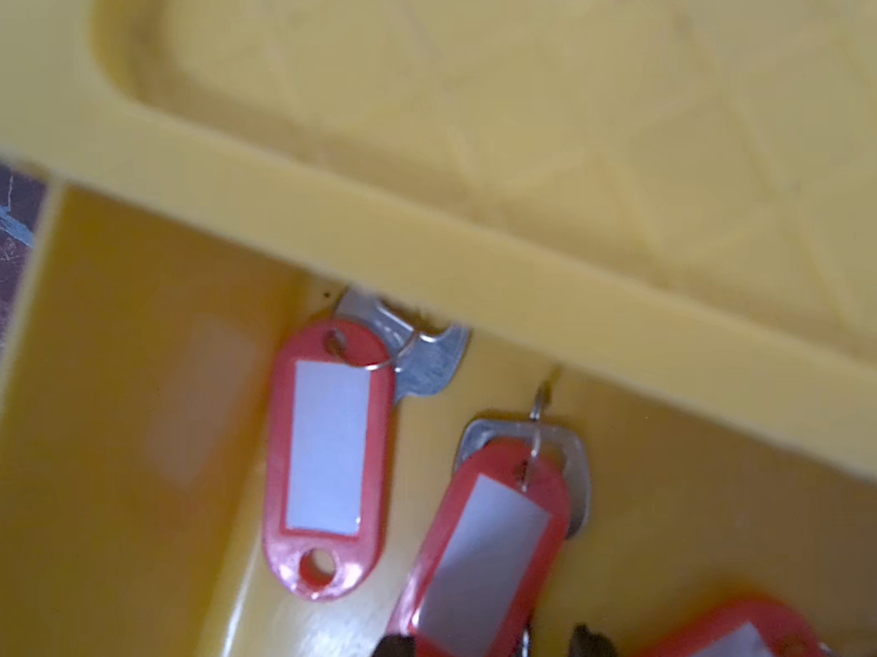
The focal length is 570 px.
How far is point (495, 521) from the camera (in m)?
0.100
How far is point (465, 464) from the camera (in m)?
0.103
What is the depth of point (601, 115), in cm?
4.5
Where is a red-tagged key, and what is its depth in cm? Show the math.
Pixel: (499, 526)
Edge pixels: (419, 552), (535, 604)
Apparent span = sqrt((535 - 419)^2 + (604 - 552)^2) = 127 px
Physical span: about 2.2 cm
Depth = focal length * physical span / apparent span = 570 * 2.2 / 127 = 9.9 cm
